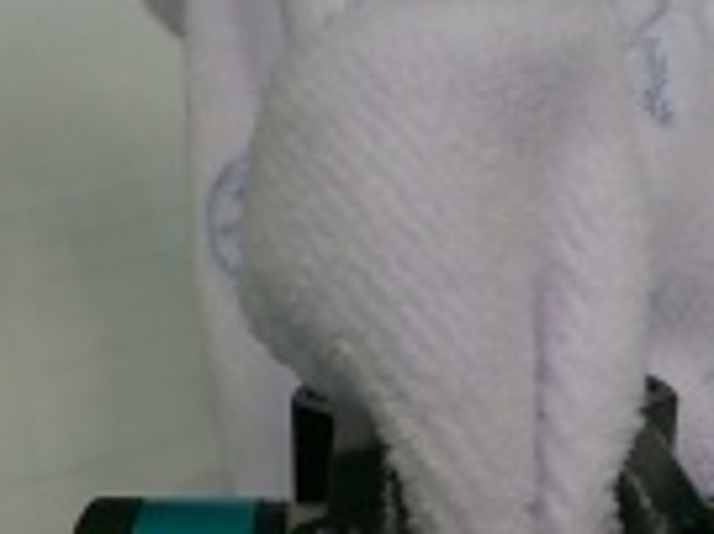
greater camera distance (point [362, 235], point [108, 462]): point [108, 462]
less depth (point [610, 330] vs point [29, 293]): point [610, 330]
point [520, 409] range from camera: 94 mm
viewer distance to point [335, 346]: 96 mm
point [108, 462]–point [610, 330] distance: 201 mm
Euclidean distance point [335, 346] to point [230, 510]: 18 mm
